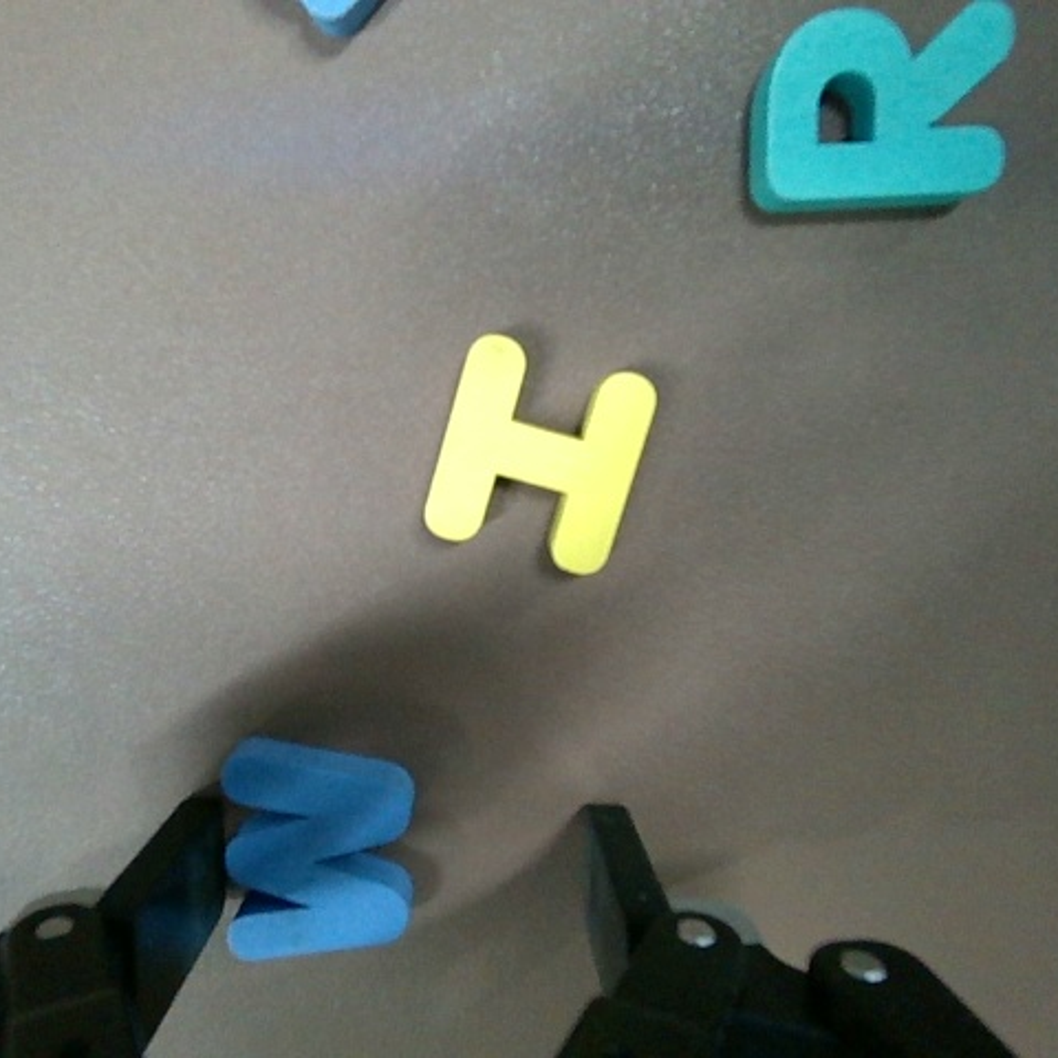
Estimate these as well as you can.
Prompt: Looking at the small blue zigzag letter near (329, 805), how wide is it?
Response: 2.7 cm

